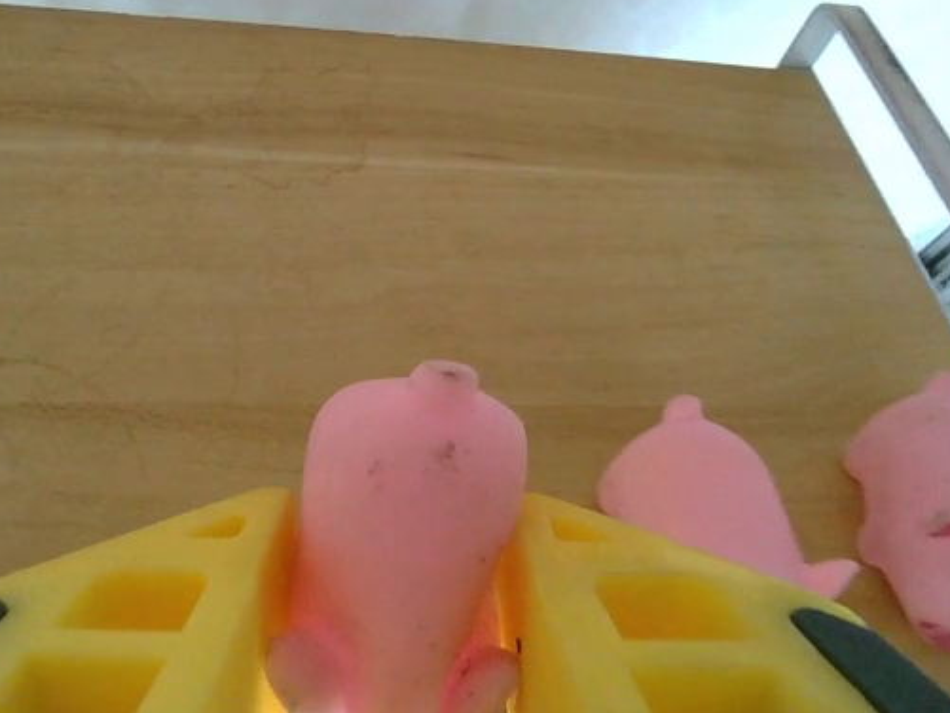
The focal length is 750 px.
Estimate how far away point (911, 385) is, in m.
0.176
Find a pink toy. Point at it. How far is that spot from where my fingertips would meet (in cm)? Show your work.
Where the fingertips would meet: at (399, 531), depth ≈ 9.5 cm
Pink toy: at (387, 664), depth ≈ 7.7 cm
Forward = object depth − fingertip depth = 7.7 − 9.5 = -1.8 cm
Right of the fingertips ≈ -0.1 cm
Down from the fingertips ≈ 0.8 cm
Straight-line distance = √(forward² + right² + down²) = √((-1.8)² + (-0.1)² + 0.8²) = 2.0 cm
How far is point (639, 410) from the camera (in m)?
0.162
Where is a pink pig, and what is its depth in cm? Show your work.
Location: (922, 459)
Edge pixels: (923, 391), (923, 634)
Span in the image = 634 − 391 = 243 px
Physical span ≈ 4.6 cm
Distance from the camera = focal length × physical span / span in the image = 750 × 4.6 / 243 = 14.2 cm
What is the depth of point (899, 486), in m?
0.140
